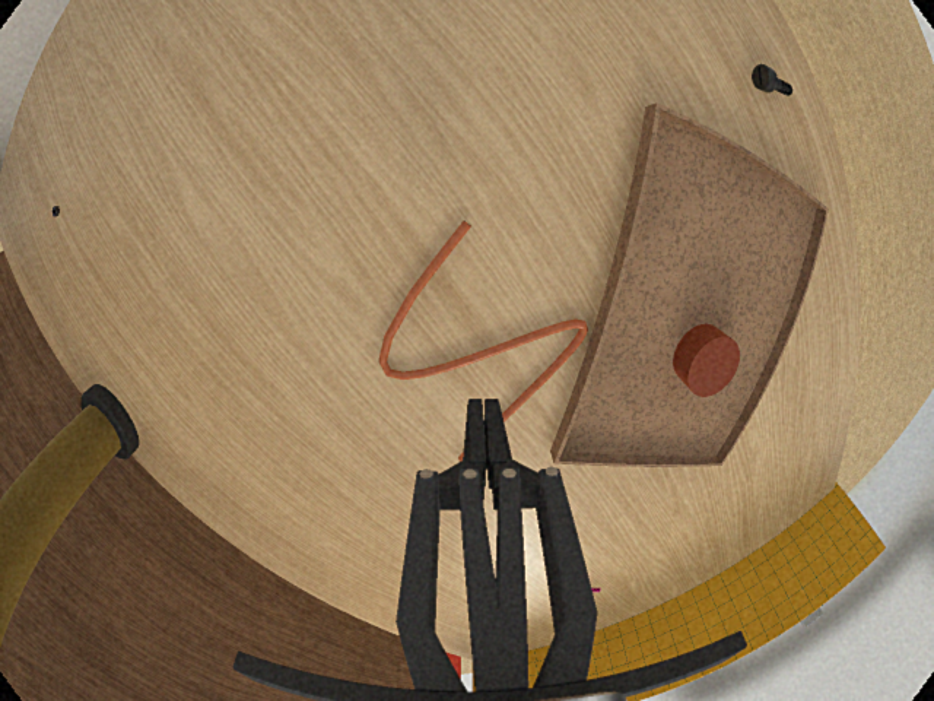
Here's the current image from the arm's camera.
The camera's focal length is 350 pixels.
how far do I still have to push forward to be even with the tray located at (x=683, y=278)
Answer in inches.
Around 2 inches.

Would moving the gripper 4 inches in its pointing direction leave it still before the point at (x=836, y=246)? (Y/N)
N.

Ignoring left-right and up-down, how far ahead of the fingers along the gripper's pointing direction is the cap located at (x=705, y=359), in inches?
Around 1 inch.

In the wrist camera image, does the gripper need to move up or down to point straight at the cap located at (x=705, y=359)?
Up.

